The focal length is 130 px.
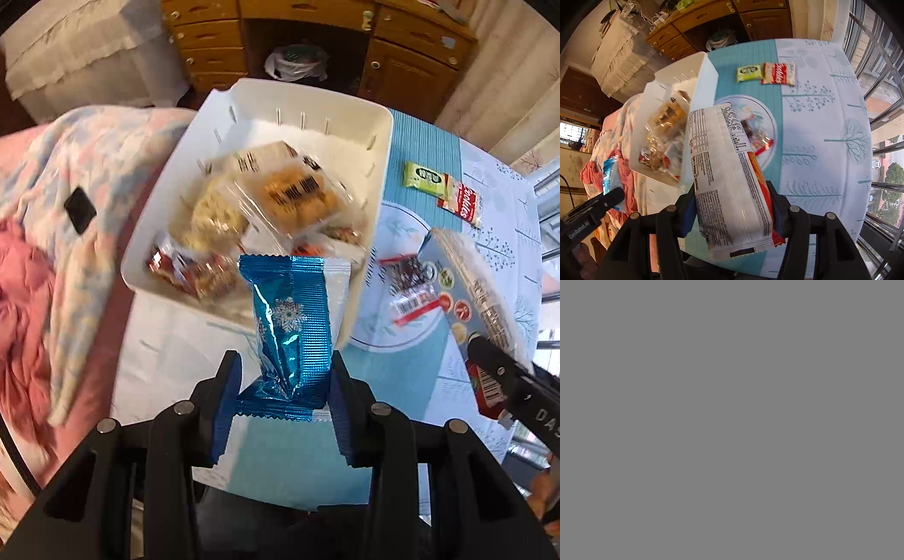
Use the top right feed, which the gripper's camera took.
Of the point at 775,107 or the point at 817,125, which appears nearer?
the point at 817,125

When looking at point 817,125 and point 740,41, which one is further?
point 740,41

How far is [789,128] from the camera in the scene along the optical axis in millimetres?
231

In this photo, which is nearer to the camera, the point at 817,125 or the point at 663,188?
the point at 817,125

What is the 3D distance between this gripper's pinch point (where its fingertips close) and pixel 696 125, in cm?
7.5

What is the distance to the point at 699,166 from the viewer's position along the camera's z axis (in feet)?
0.352

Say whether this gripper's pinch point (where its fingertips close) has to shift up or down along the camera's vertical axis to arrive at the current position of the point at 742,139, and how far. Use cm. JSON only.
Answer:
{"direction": "up", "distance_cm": 4.5}

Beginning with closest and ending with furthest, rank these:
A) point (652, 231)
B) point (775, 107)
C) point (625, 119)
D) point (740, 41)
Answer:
point (652, 231) < point (775, 107) < point (625, 119) < point (740, 41)

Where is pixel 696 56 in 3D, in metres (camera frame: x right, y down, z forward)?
(-0.088, -0.227, 0.253)

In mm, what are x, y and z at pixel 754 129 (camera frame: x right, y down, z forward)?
(44, -39, 258)

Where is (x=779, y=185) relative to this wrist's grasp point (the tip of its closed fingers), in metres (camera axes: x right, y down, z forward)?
(0.086, 0.031, 0.096)

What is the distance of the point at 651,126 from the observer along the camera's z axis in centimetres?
27.5

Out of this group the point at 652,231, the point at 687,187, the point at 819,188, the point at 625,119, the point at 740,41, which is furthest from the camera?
the point at 740,41

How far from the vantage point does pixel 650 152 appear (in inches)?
12.78

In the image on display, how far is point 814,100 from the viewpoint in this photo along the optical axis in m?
0.216

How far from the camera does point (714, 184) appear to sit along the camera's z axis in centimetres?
9.7

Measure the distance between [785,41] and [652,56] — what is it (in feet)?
4.103

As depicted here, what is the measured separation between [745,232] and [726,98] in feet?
0.919

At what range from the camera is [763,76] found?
263mm

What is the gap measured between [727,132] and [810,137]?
0.569 feet

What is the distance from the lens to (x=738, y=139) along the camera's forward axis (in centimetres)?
12.3

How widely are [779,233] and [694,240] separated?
310 mm

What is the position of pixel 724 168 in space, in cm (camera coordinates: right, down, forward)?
(-0.6, 1.5, 10.3)

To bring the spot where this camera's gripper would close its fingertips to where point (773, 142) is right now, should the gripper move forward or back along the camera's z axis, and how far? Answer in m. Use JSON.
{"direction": "forward", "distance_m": 0.111}

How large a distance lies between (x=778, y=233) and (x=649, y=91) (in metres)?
0.481

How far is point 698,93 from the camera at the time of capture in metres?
0.250

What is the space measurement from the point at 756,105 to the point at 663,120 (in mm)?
212
